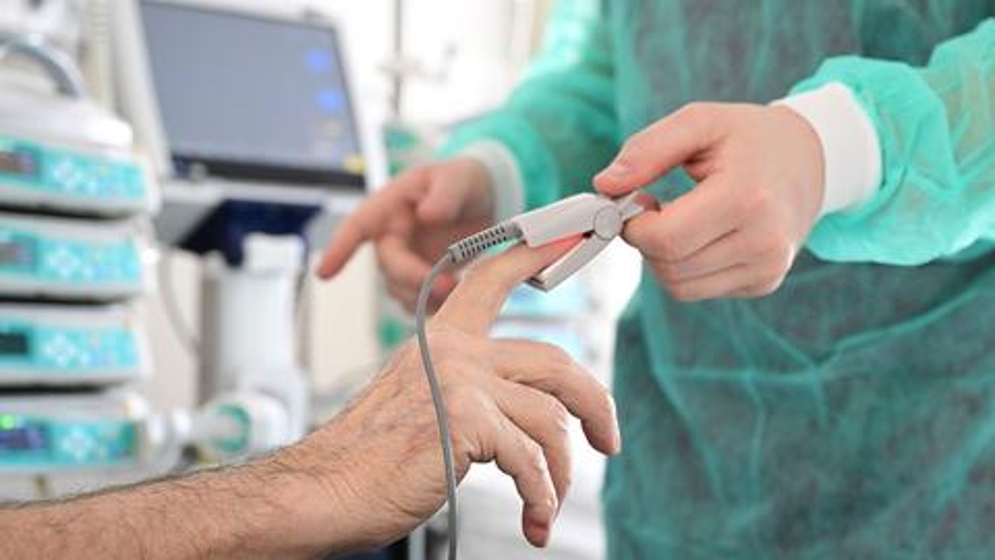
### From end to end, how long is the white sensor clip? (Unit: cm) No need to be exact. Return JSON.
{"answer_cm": 6}

